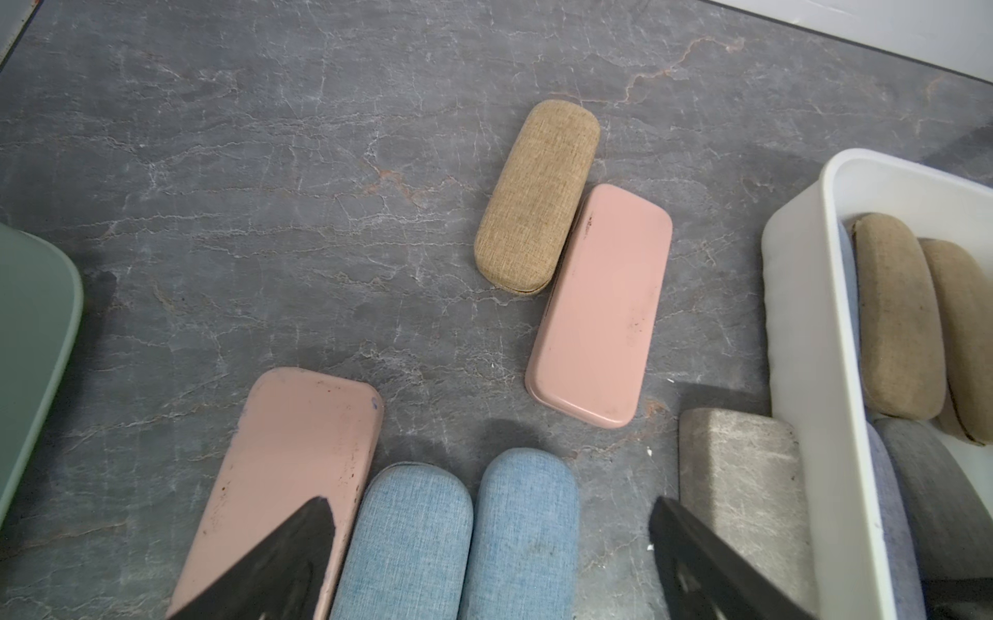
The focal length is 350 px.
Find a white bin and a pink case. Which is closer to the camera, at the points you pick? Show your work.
White bin: at (867, 182), depth ~ 27.5 cm
Pink case: at (584, 375), depth ~ 21.8 cm
Comparison: 21.8 < 27.5
Closer to the camera: pink case
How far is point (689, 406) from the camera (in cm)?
25.8
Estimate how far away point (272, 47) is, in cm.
27.9
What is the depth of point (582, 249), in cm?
24.4
